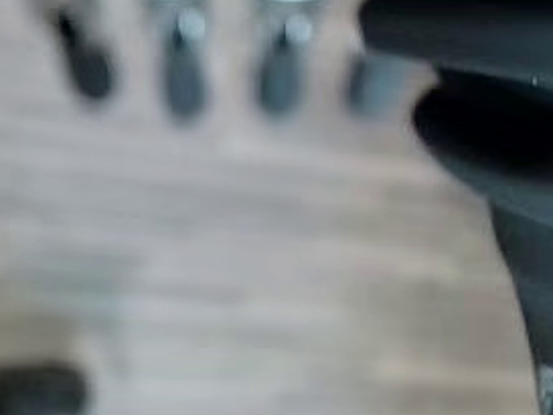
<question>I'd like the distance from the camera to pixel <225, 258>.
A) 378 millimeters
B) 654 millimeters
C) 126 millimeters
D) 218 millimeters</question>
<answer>B</answer>
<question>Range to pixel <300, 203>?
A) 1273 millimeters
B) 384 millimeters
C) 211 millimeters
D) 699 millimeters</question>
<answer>D</answer>
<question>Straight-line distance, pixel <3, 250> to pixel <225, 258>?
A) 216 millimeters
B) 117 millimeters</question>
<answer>A</answer>
